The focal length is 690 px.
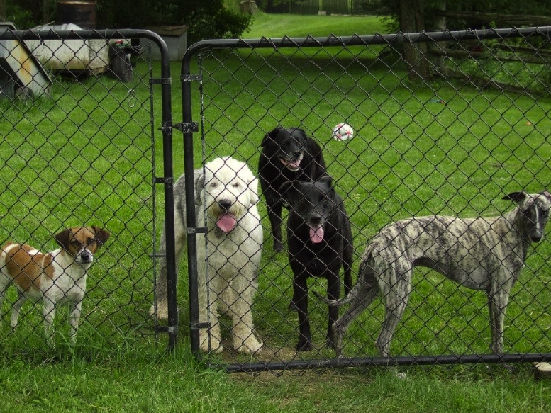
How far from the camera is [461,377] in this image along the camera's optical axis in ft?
12.9

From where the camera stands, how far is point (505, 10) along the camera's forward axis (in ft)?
63.9

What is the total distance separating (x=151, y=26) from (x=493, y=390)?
1891cm

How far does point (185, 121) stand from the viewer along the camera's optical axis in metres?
3.57

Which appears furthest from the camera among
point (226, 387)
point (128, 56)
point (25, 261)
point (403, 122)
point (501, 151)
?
point (128, 56)

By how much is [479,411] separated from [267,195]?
126 inches

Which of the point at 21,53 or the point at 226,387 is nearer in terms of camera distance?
the point at 226,387

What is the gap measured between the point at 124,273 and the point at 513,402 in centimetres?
316

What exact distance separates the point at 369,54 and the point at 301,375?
1846 cm

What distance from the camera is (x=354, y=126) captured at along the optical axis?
36.3 ft

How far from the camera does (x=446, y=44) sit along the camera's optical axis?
16578mm

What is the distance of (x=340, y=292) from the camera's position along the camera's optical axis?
4.86 metres

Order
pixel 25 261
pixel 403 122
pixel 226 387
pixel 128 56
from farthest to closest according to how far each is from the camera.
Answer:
pixel 128 56 > pixel 403 122 > pixel 25 261 > pixel 226 387

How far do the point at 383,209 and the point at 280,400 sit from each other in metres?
3.66

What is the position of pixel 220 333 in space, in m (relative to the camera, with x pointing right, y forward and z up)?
(-0.37, 4.75, -0.87)

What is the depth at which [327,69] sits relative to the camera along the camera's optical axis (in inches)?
716

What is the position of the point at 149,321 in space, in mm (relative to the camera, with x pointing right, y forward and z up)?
(-864, 4769, -791)

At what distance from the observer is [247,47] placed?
3.55 meters

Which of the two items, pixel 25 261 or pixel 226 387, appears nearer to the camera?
pixel 226 387

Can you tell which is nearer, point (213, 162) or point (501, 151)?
point (213, 162)

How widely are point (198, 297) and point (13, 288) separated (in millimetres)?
1468

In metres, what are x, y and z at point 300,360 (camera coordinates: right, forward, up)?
(0.14, 3.82, -0.85)

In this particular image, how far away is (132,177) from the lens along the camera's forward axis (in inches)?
317
